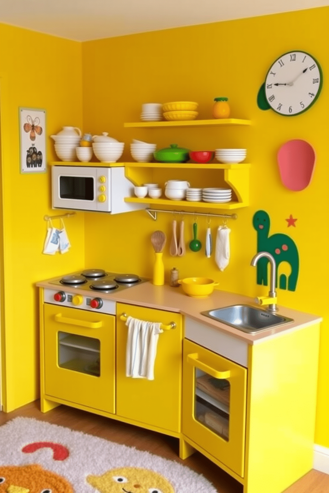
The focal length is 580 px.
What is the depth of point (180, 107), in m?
3.131
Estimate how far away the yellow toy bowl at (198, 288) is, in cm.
317.2
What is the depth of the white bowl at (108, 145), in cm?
336.1
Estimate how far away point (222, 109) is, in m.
3.014
